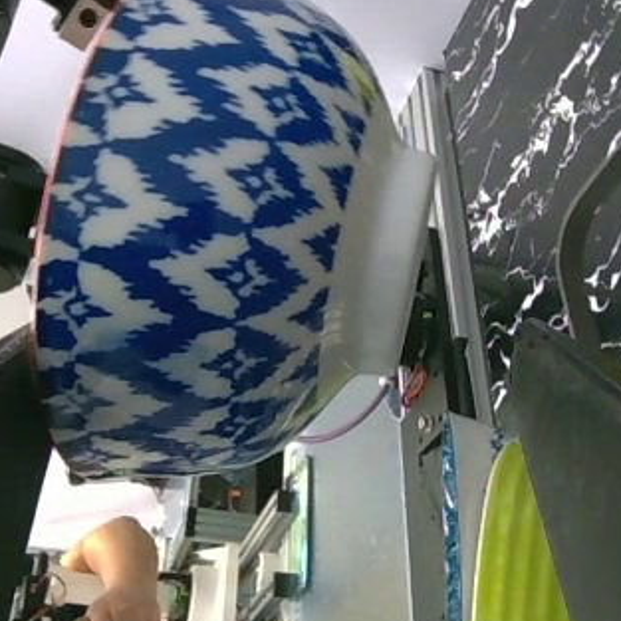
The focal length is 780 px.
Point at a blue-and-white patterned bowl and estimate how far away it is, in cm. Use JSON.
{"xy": [237, 197], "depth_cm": 12.6}
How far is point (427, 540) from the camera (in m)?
0.606
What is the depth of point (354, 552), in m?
0.767
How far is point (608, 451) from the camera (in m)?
0.102
